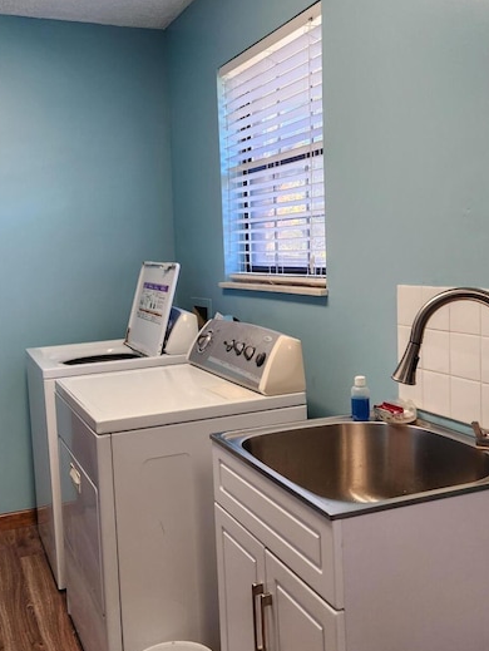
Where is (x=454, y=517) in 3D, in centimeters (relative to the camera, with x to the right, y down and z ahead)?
(40, 37, 131)

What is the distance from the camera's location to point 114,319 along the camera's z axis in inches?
141

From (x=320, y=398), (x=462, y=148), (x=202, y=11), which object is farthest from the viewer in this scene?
(x=202, y=11)

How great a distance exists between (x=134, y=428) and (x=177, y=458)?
0.16m

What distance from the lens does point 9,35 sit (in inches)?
128

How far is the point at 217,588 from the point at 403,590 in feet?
2.88

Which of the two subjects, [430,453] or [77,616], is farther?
[77,616]

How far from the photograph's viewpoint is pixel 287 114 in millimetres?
2416

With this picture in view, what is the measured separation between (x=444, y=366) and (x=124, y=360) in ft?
4.94

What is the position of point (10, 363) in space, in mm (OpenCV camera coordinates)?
(-1165, 187, 3380)

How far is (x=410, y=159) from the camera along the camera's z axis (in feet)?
5.86

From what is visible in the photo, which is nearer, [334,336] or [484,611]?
[484,611]

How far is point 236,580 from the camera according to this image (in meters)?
1.69

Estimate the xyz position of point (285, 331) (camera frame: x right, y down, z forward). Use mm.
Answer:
(152, 23, 2532)

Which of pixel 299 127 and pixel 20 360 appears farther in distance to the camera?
pixel 20 360

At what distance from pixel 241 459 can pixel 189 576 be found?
616 mm

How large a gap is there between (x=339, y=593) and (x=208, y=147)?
2280 mm

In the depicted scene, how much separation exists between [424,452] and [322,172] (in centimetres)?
99

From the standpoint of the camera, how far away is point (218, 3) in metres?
2.86

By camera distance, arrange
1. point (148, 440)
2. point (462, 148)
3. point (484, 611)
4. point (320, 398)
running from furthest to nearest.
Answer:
point (320, 398) > point (148, 440) > point (462, 148) > point (484, 611)

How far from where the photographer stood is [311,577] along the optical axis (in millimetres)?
1327

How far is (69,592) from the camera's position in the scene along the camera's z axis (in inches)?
99.5

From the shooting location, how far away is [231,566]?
171 cm
